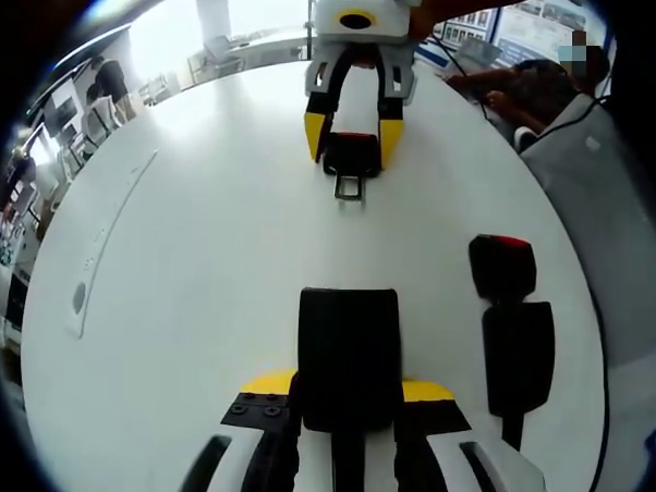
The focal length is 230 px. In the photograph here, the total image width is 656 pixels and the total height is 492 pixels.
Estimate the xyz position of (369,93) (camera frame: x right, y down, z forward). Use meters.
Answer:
(0.068, -0.274, 0.339)

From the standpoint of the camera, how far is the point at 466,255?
0.167 meters

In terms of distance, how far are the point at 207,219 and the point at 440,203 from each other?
0.220 m

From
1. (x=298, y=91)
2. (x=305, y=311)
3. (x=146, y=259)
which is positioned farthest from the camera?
(x=298, y=91)

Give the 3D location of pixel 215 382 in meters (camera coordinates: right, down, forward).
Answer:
(-0.079, 0.091, 0.124)

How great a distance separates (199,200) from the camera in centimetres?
21.2

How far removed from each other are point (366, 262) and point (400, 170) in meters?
0.115

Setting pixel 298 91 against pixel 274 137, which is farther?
pixel 298 91

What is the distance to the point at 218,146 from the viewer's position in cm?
26.7

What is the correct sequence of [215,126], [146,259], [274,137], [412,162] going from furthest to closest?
[215,126], [274,137], [412,162], [146,259]

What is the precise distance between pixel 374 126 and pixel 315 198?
150 millimetres

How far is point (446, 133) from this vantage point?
26.9 centimetres

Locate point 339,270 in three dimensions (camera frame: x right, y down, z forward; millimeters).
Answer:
(8, 18, 164)

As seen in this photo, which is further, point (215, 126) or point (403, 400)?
point (215, 126)

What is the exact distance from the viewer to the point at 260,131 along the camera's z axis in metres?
0.276

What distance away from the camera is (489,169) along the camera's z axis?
23.0 cm

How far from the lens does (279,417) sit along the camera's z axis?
63 mm

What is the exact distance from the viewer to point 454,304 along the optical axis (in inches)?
5.75

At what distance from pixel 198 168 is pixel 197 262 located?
14.1 centimetres

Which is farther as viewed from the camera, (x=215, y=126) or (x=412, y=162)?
(x=215, y=126)

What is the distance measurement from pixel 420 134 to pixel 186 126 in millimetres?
392

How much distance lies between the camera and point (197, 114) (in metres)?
0.351

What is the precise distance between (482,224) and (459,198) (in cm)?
3.5
